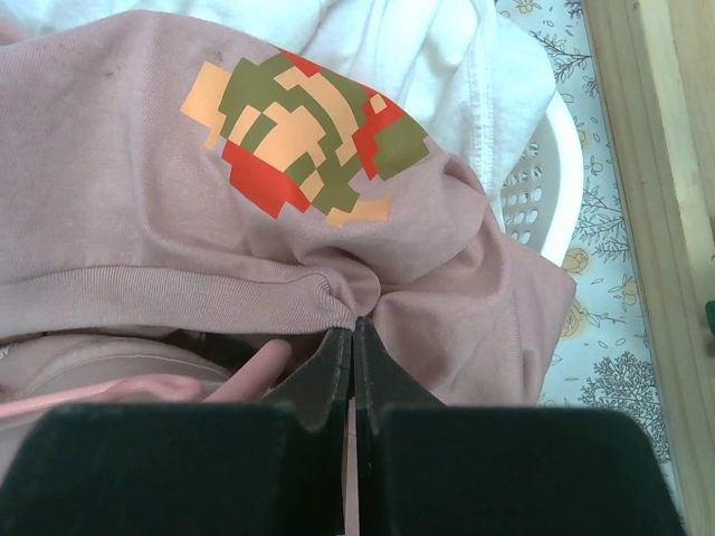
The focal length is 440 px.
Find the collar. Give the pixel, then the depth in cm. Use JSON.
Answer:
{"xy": [167, 296], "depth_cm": 15.4}

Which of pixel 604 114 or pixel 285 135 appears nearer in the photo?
pixel 285 135

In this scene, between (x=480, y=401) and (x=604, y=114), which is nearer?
(x=480, y=401)

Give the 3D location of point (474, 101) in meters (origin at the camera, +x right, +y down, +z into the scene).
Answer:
(0.054, -0.080, 0.203)

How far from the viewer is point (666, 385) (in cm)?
28.9

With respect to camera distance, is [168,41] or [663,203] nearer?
[168,41]

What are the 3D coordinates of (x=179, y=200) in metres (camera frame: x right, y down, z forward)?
(-0.065, -0.026, 0.159)

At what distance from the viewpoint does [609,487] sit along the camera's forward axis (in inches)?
1.18

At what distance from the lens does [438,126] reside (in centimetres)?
22.1

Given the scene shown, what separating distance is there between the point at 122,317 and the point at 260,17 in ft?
0.42

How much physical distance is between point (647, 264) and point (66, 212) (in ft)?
1.04

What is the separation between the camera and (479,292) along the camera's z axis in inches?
6.83

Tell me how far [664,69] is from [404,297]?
210 mm

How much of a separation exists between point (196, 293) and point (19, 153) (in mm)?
77

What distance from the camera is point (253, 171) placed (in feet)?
0.51

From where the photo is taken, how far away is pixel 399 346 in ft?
0.53

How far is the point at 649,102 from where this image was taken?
247 millimetres

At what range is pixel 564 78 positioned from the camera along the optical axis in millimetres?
292
